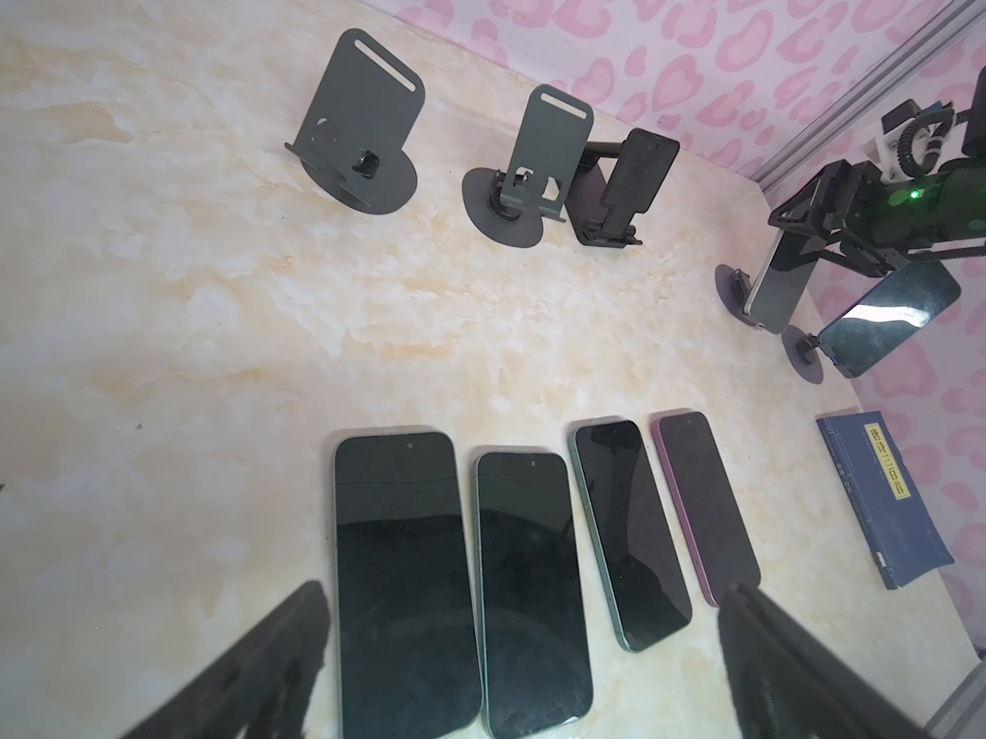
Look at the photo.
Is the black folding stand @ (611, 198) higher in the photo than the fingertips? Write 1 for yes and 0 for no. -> 1
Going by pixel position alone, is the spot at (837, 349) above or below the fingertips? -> above
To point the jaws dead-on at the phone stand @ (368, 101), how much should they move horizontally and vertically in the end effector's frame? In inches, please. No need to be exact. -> left 4 / up 4
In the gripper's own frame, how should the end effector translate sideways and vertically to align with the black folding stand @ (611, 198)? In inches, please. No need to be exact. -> right 3 / up 2
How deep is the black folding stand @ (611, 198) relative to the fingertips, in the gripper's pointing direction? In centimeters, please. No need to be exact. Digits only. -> 36
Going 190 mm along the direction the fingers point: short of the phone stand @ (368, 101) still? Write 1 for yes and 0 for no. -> 1
